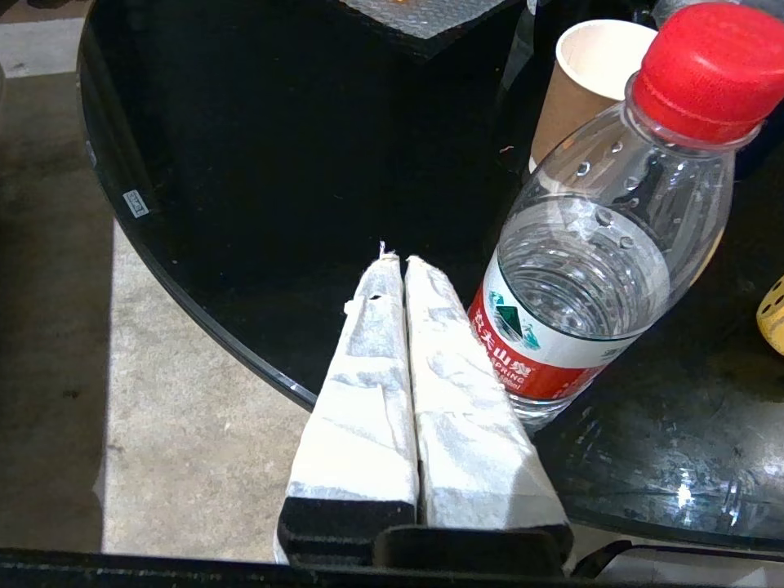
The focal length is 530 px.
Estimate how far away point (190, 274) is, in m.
0.337
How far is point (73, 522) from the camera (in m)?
0.659
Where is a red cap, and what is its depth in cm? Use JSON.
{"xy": [722, 64], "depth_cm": 11.9}
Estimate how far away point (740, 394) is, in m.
0.307
